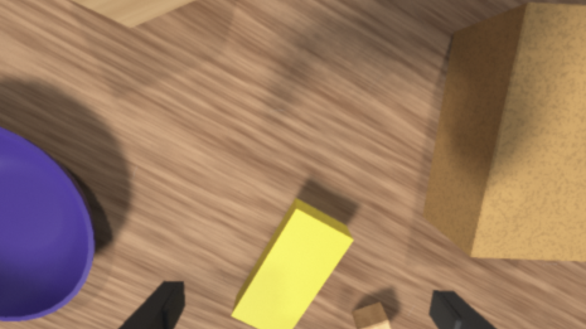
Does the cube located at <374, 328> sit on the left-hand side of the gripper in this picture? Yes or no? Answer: no
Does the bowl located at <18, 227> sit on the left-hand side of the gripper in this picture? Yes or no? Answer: yes
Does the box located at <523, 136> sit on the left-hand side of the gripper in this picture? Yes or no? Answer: no
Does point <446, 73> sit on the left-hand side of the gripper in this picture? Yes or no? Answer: no
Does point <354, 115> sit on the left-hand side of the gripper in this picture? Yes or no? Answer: no
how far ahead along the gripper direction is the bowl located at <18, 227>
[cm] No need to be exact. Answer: Roughly 9 centimetres ahead of the tips.
